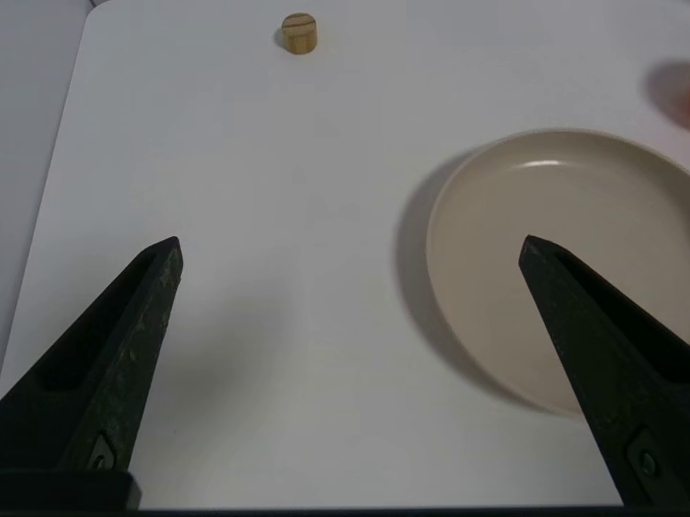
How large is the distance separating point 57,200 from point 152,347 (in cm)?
34.8

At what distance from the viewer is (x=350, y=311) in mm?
332

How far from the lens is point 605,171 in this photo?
36.0cm

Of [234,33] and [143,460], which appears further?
[234,33]

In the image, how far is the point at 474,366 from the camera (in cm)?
31.8

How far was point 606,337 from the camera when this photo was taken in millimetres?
89

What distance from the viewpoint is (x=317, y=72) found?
0.415 m

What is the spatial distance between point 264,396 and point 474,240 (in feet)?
0.608

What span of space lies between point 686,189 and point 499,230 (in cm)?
12.7

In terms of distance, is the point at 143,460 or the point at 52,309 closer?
the point at 143,460

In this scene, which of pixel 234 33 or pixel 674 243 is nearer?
pixel 674 243

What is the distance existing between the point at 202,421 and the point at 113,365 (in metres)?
0.254

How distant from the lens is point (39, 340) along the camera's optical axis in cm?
32.5

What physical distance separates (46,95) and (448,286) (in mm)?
378

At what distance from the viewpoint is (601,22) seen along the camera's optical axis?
428mm

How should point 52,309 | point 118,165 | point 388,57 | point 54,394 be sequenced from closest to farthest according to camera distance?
point 54,394
point 52,309
point 118,165
point 388,57

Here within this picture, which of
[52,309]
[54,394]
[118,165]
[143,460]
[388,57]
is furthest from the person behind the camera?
[388,57]

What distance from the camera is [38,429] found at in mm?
63

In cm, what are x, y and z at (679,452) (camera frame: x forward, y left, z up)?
(7.3, -5.0, -2.9)

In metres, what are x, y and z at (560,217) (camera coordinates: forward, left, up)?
(0.351, -0.157, 0.030)

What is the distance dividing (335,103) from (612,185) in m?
0.226

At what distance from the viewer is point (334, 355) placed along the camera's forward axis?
1.052ft

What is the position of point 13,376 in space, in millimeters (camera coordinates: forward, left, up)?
(315, 239, -85)
